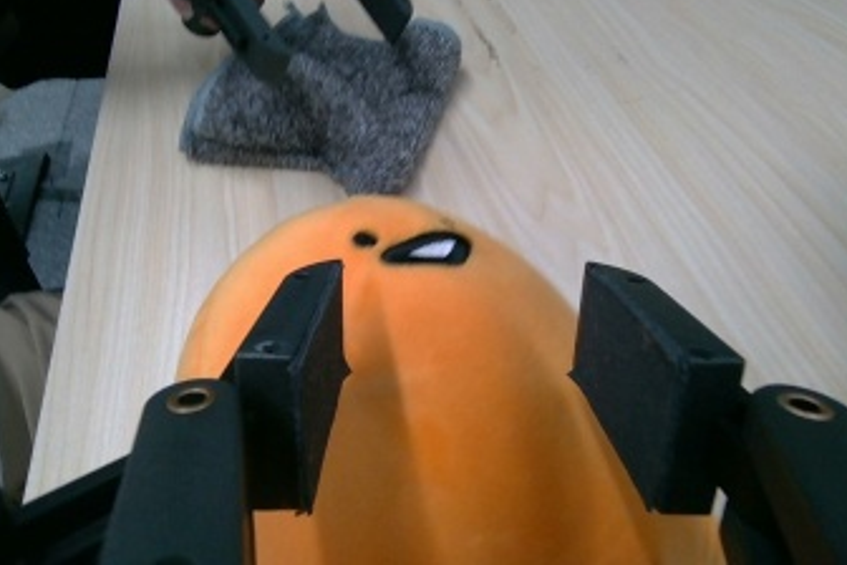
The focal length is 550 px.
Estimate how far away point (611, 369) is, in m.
0.089
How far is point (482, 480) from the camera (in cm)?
9.4
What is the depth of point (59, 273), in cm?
114.7
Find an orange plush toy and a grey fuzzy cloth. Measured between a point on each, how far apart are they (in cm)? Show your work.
Orange plush toy: pixel (472, 477), depth ≈ 9.4 cm
Grey fuzzy cloth: pixel (344, 122), depth ≈ 28.1 cm
Difference in the image plane ≈ 11.7 cm
Depth difference = 28.1 - 9.4 = 18.7 cm
Total distance = √(difference in the image plane² + depth difference²) = √(11.7² + 18.7²) = 22.1 cm
